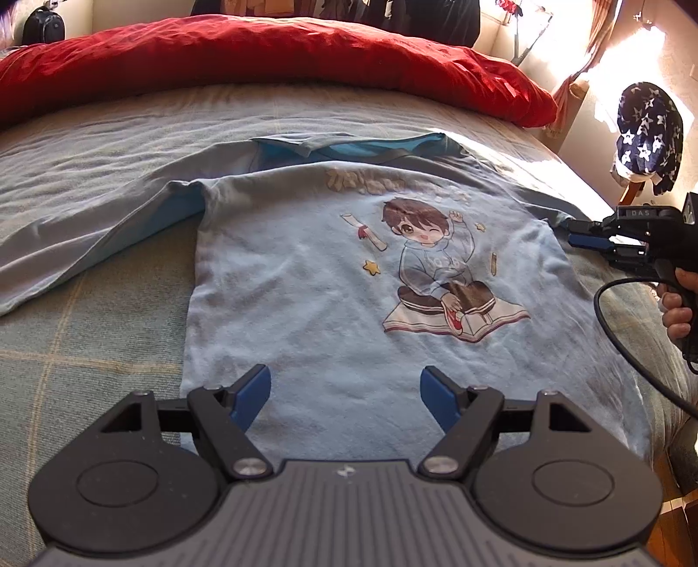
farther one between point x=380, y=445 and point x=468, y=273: point x=468, y=273
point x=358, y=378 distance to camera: 18 centimetres
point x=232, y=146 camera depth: 28 centimetres
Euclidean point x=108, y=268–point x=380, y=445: 22 centimetres
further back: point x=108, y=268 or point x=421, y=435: point x=108, y=268
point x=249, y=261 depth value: 22 centimetres
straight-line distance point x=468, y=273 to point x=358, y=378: 14 centimetres
